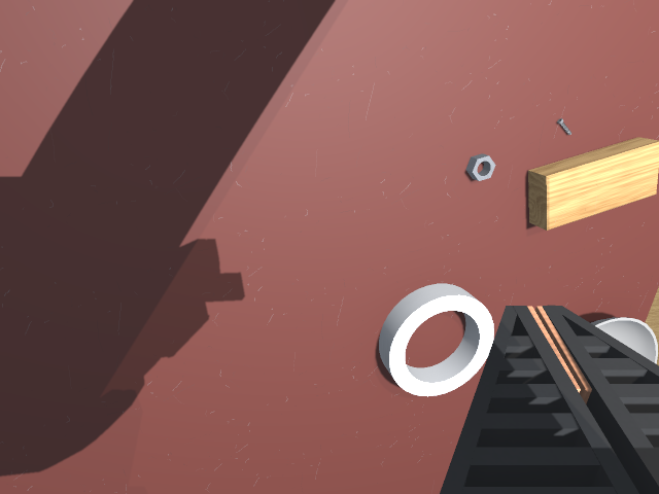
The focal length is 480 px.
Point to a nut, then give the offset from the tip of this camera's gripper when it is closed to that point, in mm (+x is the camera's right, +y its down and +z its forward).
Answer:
[486, 168], offset (89, -86, 298)

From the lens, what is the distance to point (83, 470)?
402 millimetres

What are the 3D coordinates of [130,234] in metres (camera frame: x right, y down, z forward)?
(-0.143, -0.009, 0.344)

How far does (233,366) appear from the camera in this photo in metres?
0.408

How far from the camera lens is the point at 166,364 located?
389 millimetres

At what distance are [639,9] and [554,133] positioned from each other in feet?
0.387

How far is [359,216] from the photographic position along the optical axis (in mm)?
392

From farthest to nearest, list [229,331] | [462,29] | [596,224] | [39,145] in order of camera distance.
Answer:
[596,224]
[229,331]
[462,29]
[39,145]

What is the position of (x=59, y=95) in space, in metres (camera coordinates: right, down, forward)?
(-0.170, -0.095, 0.301)

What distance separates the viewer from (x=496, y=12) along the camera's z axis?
0.365 meters

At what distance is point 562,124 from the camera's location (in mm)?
413

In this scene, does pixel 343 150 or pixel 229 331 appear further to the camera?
pixel 229 331

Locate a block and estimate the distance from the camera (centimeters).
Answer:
(593, 182), 41.7 centimeters

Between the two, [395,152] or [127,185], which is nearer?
[127,185]

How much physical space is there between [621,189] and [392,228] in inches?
8.35

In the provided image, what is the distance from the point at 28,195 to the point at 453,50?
0.319 m

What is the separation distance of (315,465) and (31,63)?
0.413m

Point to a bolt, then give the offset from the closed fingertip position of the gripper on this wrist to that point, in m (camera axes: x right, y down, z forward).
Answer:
(563, 126), offset (0.158, -0.124, 0.307)

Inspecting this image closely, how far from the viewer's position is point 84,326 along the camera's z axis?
35.9cm

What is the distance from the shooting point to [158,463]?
16.58 inches
